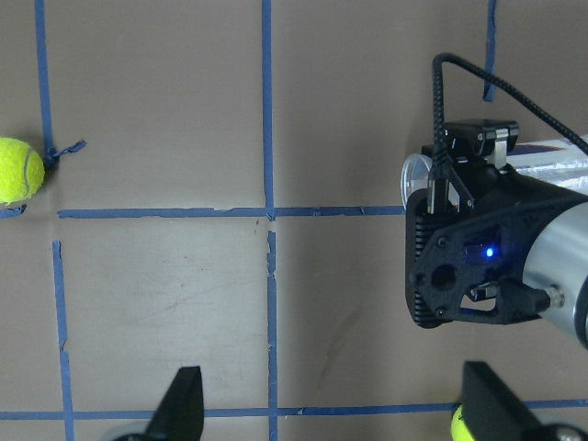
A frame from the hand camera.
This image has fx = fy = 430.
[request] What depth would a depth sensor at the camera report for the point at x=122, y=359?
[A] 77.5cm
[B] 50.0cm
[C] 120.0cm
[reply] [B]
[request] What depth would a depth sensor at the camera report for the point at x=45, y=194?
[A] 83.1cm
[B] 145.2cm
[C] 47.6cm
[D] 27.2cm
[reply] [C]
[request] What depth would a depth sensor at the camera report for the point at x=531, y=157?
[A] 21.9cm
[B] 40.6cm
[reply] [B]
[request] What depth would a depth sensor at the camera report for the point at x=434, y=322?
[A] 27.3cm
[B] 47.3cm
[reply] [A]
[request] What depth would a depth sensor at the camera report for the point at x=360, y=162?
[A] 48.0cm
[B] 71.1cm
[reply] [A]
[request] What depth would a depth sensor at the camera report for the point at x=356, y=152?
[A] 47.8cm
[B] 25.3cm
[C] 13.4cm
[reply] [A]
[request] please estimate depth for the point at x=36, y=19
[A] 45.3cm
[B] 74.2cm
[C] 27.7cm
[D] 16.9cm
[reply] [A]
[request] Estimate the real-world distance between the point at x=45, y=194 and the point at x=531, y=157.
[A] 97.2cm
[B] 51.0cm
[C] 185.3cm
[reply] [B]
